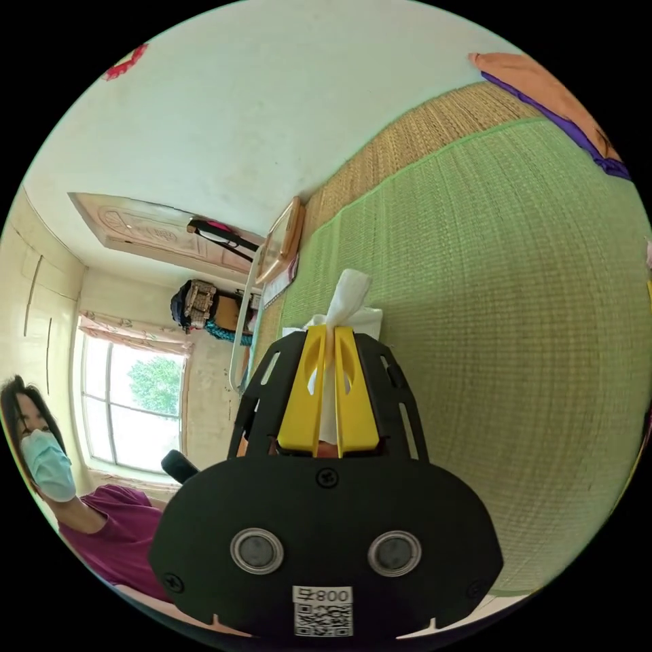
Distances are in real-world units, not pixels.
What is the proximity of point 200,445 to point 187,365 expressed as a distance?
133.8 centimetres

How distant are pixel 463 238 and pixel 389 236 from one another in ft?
0.513

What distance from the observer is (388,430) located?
63 mm

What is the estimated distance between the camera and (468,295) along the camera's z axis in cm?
21.3

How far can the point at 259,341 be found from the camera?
3.021 ft

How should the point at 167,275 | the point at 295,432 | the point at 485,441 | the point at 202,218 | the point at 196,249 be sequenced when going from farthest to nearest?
the point at 167,275
the point at 196,249
the point at 202,218
the point at 485,441
the point at 295,432

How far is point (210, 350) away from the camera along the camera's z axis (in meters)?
2.558

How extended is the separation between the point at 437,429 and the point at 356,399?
21.7 cm

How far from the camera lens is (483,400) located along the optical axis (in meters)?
0.174

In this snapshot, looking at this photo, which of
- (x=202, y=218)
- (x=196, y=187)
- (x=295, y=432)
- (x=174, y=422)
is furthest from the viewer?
(x=174, y=422)

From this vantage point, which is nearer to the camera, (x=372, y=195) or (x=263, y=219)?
(x=372, y=195)

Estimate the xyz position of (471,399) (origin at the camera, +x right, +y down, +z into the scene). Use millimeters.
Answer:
(174, 82, 187)

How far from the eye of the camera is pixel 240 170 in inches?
23.66

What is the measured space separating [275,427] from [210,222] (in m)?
1.388

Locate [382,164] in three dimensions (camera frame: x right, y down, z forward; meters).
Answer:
(0.147, -0.460, 0.390)

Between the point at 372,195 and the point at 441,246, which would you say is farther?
the point at 372,195

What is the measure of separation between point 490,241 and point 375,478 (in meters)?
0.305

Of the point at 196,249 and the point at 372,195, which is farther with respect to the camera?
the point at 196,249

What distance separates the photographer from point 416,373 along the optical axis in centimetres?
25.9

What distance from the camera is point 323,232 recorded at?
0.587 metres

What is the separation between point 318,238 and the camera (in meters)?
0.612

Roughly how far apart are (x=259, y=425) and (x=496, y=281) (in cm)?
28.5

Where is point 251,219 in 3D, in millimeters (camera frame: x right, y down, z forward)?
(-454, -661, 950)
